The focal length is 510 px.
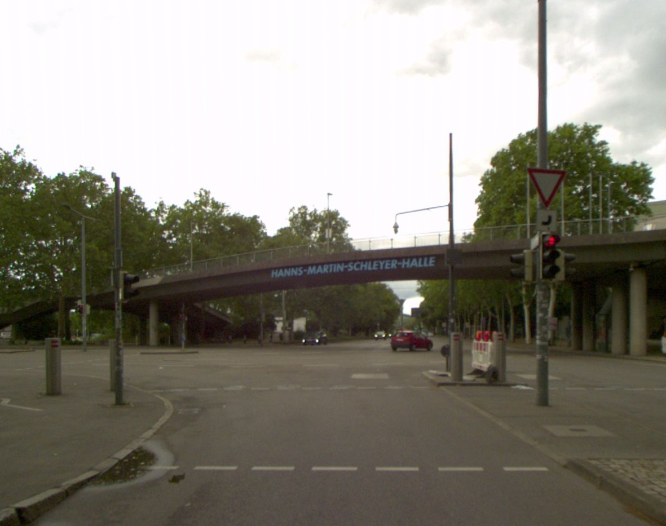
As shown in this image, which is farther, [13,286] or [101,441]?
[13,286]

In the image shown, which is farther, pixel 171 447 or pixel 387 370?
pixel 387 370

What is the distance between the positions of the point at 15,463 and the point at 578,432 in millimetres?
7893

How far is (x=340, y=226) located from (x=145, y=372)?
6053cm

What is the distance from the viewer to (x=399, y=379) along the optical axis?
16107 mm

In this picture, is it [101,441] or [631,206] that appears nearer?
[101,441]

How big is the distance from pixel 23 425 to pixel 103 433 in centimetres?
158

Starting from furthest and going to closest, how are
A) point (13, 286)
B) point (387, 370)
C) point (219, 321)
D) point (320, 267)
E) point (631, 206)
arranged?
1. point (219, 321)
2. point (631, 206)
3. point (13, 286)
4. point (320, 267)
5. point (387, 370)

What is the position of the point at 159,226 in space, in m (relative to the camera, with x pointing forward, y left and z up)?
(56.44, 18.71, 3.58)

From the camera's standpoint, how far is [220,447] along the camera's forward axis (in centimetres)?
720

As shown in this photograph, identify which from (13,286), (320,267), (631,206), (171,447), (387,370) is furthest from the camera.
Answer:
(631,206)

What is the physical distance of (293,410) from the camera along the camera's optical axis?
10457mm

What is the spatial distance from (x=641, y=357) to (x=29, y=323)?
54276mm

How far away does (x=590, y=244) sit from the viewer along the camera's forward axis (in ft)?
93.6

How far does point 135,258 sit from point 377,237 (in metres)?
25.4

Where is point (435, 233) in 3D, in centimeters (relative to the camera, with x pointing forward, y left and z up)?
(3353, -656, 173)

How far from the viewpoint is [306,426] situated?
8.58 metres

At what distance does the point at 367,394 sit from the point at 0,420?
7.86 meters

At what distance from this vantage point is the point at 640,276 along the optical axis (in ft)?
95.5

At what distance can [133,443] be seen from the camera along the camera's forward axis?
745 centimetres

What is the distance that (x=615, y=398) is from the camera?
11444 millimetres

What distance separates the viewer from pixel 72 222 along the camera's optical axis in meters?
42.5

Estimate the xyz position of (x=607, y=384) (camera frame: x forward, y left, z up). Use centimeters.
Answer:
(1469, -803, -359)
